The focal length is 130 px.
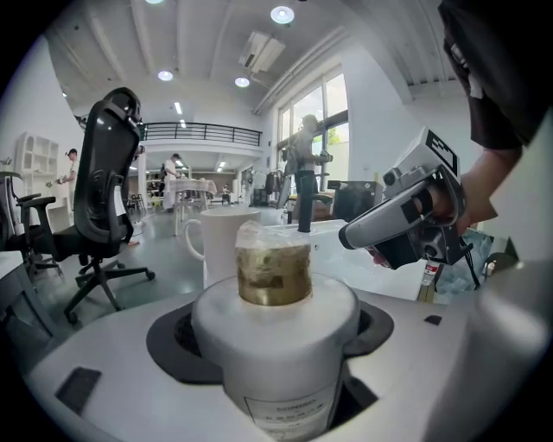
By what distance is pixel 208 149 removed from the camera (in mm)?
4520

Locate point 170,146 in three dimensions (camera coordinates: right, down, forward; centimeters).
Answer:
(-398.8, -291.4, 376.9)

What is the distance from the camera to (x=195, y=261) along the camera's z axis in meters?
0.986

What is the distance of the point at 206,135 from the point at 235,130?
1.278m

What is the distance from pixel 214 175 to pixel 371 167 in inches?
255.25

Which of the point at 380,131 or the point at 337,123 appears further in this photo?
the point at 337,123

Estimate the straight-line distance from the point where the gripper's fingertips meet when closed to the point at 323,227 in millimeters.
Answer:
418

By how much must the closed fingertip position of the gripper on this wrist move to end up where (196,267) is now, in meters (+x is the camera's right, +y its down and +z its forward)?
(-0.620, 0.300, 0.790)

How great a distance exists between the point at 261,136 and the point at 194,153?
3099mm

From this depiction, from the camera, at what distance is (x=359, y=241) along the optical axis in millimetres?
110

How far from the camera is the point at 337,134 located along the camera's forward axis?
2.738 meters

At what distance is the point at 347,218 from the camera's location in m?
1.717

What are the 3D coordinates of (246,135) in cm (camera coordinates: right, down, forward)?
(-127.0, -394.2, 517.0)

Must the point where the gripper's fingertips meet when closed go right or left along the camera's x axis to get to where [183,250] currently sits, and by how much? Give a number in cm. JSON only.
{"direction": "left", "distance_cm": 93.3}

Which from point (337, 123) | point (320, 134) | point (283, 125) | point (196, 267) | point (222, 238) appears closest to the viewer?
point (222, 238)

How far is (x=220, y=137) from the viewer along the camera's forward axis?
15.228 ft

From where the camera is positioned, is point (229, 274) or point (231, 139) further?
point (231, 139)

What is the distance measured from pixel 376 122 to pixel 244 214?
2988mm

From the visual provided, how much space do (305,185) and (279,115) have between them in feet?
20.226

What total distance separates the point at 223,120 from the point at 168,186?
5118 millimetres

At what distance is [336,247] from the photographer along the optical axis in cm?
43.6

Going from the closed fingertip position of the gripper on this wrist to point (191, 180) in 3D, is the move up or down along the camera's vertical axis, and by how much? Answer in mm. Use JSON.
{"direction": "up", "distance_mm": 572}

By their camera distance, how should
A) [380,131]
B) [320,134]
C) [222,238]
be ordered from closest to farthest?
[222,238] → [380,131] → [320,134]

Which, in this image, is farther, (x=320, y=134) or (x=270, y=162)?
(x=270, y=162)

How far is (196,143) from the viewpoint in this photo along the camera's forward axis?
4189 mm

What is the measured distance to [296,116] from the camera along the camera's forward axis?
388.6 cm

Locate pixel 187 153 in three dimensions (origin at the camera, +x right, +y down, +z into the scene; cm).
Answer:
(-359.7, -283.6, 437.9)
